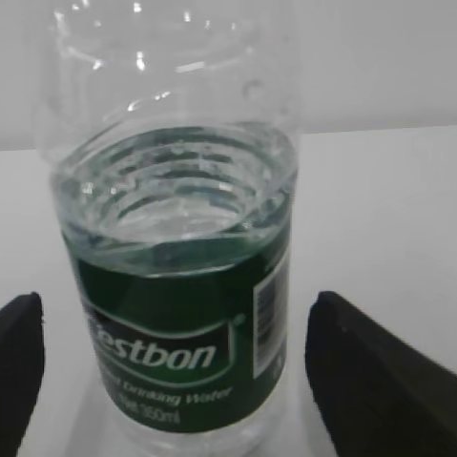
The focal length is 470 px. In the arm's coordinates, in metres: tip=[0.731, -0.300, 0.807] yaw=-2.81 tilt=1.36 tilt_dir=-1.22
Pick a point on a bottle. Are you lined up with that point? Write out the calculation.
Bottle: pixel (168, 111)
Spot straight below the gripper: (186, 427)
Gap right in the image ≈ -0.002 m
Gap up in the image ≈ 0.245 m
Image right, in the arm's axes = (cos(yaw), sin(yaw)) = (cos(-2.81), sin(-2.81)) = (-0.946, -0.326)
Image up, in the arm's axes = (-sin(yaw), cos(yaw)) = (0.326, -0.946)
Move = gap right × image right + gap up × image up = -0.002 × (-0.946, -0.326) + 0.245 × (0.326, -0.946) = (0.082, -0.231) m
Target = tip + move = (0.731, -0.300) + (0.082, -0.231) = (0.813, -0.531) m
Length of the move = √(0.082² + (-0.231)²) = 0.245 m
Lined up (within 0.02 m)? 0.245 ≥ 0.02, so no
